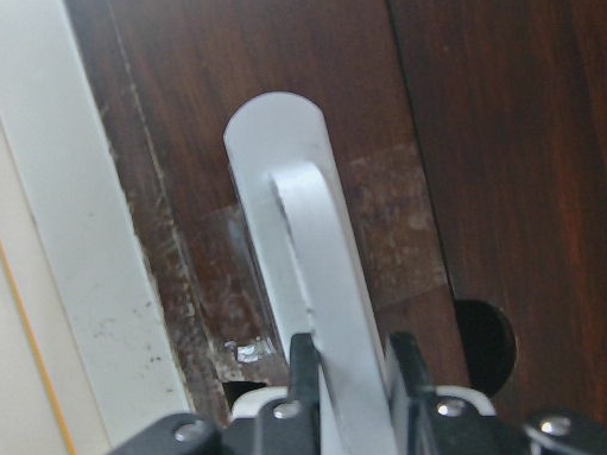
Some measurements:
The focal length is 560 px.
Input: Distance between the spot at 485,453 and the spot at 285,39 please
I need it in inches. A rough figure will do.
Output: 5
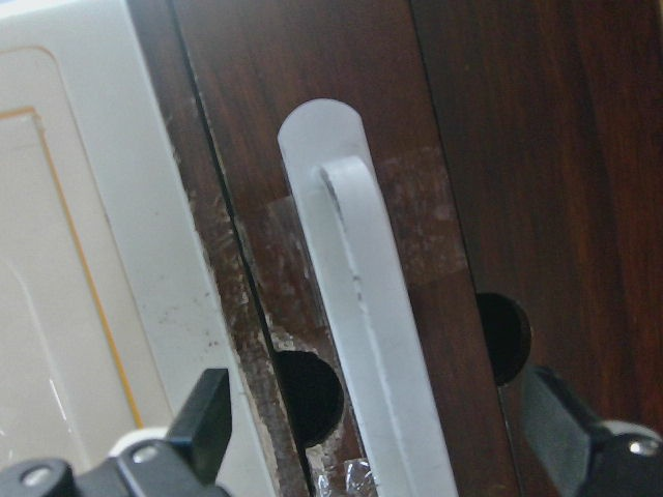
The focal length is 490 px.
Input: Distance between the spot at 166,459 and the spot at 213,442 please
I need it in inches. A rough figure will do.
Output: 1
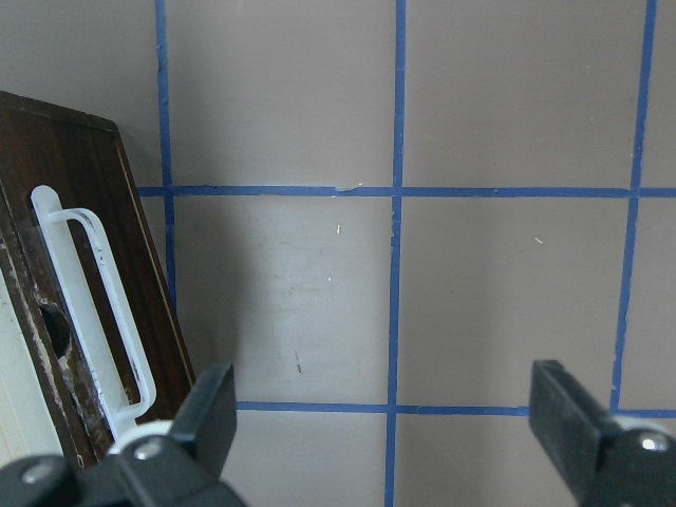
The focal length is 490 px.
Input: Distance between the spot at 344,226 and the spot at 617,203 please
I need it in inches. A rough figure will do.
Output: 11
